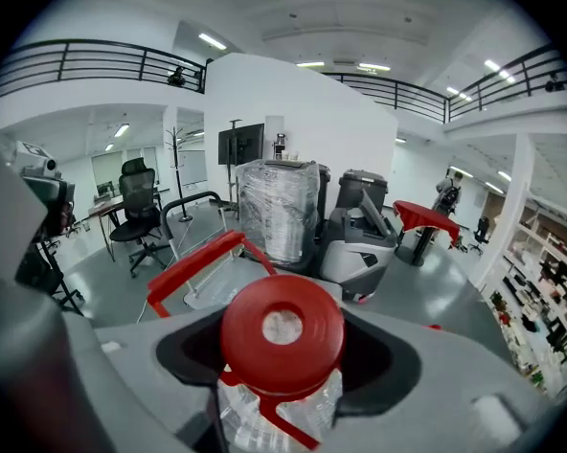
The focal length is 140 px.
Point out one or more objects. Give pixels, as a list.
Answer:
- cap (282, 334)

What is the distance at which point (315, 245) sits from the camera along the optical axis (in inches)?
67.10

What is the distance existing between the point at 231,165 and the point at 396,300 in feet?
10.96

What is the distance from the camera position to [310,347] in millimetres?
72

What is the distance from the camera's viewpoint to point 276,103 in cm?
217.4

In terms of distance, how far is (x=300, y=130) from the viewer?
2.23 metres

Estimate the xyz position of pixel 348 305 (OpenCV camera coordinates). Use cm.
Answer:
(57.8, 69.4, 112.6)

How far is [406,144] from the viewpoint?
3441mm

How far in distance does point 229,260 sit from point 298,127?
233.4 centimetres

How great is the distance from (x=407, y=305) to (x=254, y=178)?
1872 mm

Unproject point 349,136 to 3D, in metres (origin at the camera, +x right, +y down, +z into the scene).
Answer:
(1.022, -1.425, 1.985)

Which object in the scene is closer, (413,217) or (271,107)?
(413,217)

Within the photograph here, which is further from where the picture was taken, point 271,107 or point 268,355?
point 271,107

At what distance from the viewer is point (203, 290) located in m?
0.96

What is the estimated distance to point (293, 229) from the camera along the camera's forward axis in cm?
116.3

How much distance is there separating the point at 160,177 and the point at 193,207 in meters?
6.36

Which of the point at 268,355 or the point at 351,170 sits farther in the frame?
the point at 351,170

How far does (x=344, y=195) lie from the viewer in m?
1.65
